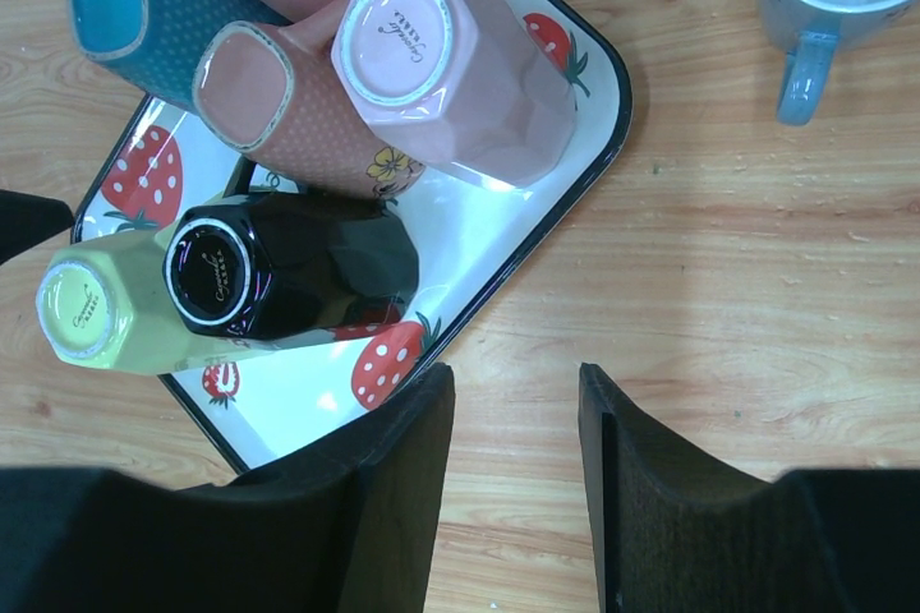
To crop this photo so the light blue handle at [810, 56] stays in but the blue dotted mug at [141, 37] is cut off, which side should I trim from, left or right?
left
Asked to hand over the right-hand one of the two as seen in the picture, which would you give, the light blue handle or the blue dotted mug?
the light blue handle
